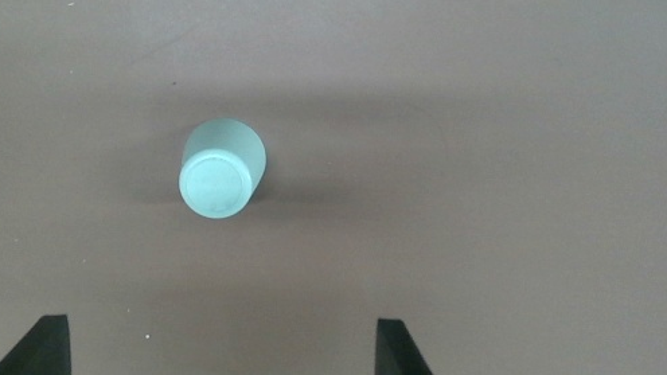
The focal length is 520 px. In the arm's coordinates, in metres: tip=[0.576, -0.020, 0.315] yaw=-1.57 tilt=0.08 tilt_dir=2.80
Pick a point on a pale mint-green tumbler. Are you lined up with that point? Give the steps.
Pale mint-green tumbler: pixel (221, 168)
Where the gripper would land: (255, 146)
Offset right in the image ≈ -0.025 m
Offset up in the image ≈ -0.006 m
Image right, in the arm's axes = (cos(yaw), sin(yaw)) = (cos(-1.57), sin(-1.57)) = (0.001, -1.000)
Image up, in the arm's axes = (-sin(yaw), cos(yaw)) = (1.000, 0.001)
Move = offset right * image right + offset up * image up = -0.025 * (0.001, -1.000) + (-0.006) * (1.000, 0.001) = (-0.006, 0.025) m
New position = tip + move = (0.576, -0.020) + (-0.006, 0.025) = (0.570, 0.005) m
Distance to move = sqrt((-0.006)^2 + 0.025^2) = 0.026 m
Lined up (within 0.02 m)? 0.026 >= 0.02, so no
